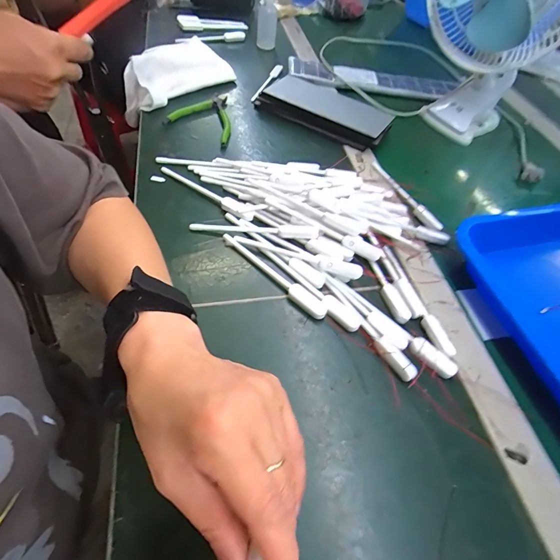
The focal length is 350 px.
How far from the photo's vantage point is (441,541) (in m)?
0.253

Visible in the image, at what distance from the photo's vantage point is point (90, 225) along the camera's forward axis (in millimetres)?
305

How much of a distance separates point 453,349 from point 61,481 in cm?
37.0

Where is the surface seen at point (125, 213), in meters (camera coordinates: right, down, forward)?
(-0.143, -0.062, 0.327)

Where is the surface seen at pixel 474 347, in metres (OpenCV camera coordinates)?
(0.193, 0.067, 0.351)

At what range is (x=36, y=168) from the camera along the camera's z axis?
0.841 ft

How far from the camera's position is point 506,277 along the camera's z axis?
0.456 metres

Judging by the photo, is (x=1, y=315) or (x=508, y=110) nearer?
(x=1, y=315)

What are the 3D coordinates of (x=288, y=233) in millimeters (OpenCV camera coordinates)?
(10, -53, 403)

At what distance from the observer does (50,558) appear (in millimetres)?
277

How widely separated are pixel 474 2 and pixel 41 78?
1.814 feet

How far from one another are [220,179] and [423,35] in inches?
30.33

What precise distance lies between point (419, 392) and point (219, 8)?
0.907 m

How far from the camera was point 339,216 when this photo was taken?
0.408m

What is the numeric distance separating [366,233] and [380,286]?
67 mm

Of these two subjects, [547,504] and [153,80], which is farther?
[153,80]

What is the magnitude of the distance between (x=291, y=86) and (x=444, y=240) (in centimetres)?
35.5

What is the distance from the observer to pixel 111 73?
100.7 cm

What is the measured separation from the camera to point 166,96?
542mm

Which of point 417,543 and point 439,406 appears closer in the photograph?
point 417,543

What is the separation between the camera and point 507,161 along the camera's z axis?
577 mm

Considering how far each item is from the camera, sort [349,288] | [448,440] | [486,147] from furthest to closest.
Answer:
[486,147] → [349,288] → [448,440]

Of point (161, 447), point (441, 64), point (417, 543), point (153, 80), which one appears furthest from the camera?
point (441, 64)
